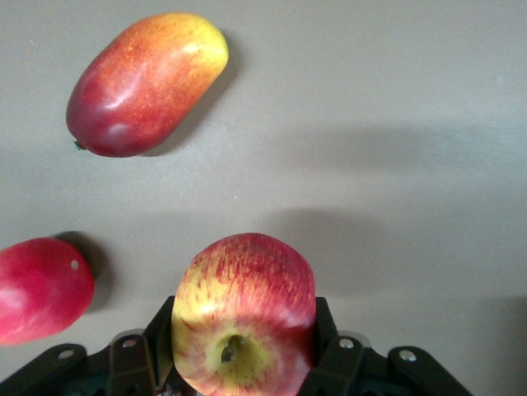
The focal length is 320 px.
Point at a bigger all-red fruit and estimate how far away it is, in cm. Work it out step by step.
Position in the image: (37, 289)
Endpoints: (47, 238), (47, 336)
Apparent size = 336 - 238 = 98 px
Real size ≈ 7.1 cm
Distance = focal length × real size / apparent size = 320 × 7.1 / 98 = 23.2 cm
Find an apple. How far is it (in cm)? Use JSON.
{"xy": [243, 306], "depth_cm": 12.0}
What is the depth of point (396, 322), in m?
0.26
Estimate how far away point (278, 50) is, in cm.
23.4
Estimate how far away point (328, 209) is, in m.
0.25
